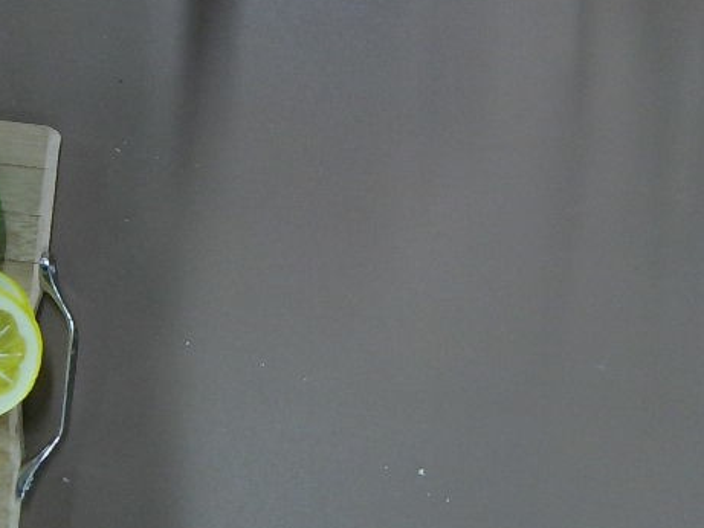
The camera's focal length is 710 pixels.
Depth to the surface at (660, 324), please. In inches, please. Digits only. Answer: 15.1
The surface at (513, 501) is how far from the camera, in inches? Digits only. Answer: 14.8
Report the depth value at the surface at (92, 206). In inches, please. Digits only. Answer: 13.5
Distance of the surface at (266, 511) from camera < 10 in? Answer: Nope
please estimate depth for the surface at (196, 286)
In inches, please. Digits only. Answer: 13.8
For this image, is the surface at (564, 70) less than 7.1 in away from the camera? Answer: Nope
